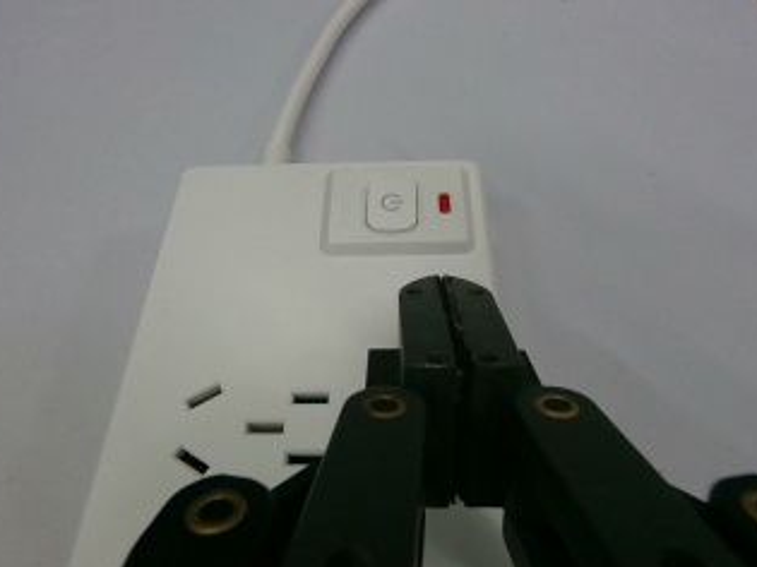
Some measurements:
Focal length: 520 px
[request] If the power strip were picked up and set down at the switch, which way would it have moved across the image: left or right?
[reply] right
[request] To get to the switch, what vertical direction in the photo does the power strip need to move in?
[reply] up
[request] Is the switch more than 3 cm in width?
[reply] no
